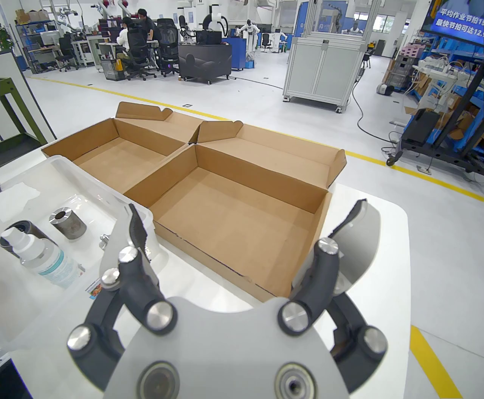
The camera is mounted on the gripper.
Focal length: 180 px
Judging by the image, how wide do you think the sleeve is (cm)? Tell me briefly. Looks like 3.8 centimetres.
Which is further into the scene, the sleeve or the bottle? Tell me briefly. The sleeve, I'd say.
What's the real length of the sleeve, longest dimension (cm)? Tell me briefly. Probably 6.3 centimetres.
